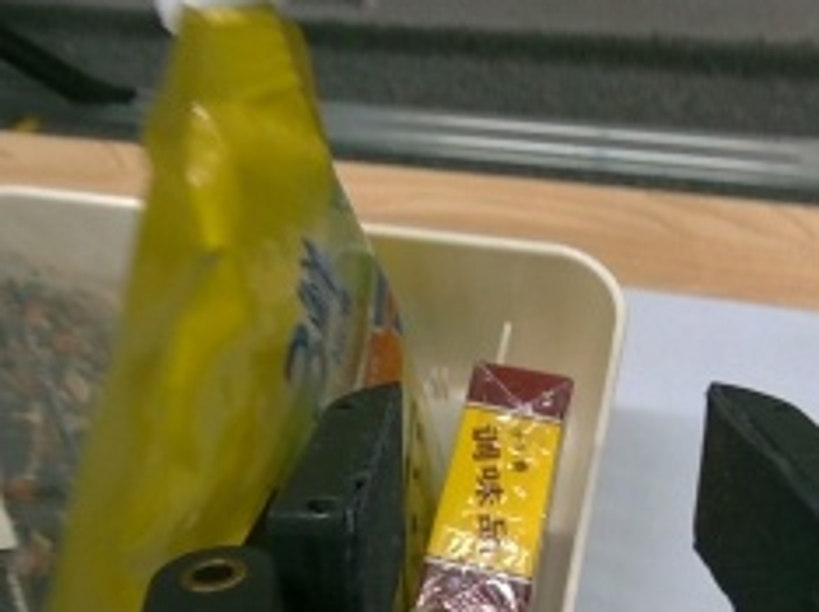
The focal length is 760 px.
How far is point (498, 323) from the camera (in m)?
0.256
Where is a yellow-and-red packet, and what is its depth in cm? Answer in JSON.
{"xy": [509, 445], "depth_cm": 16.4}
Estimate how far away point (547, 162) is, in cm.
116.0
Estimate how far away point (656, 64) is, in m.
1.228
